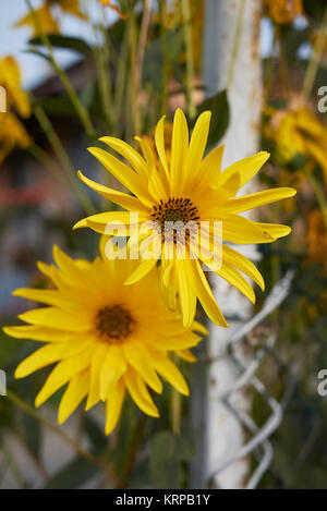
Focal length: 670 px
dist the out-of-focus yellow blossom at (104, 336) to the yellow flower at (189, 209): 7.5 centimeters
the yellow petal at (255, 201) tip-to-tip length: 3.0 centimeters
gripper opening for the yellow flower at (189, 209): 7.1 centimeters
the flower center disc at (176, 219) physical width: 1.6 centimeters
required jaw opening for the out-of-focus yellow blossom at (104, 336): 7.7 centimeters
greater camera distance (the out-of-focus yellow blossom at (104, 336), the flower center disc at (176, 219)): the out-of-focus yellow blossom
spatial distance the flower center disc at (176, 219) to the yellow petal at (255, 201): 2.7 centimeters
